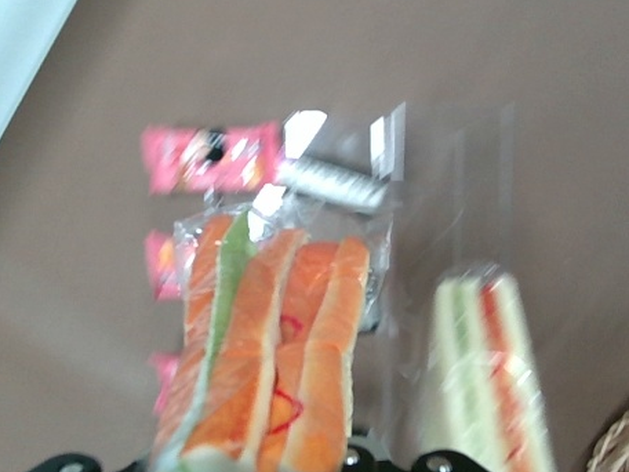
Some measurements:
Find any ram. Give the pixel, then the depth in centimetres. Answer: not in frame
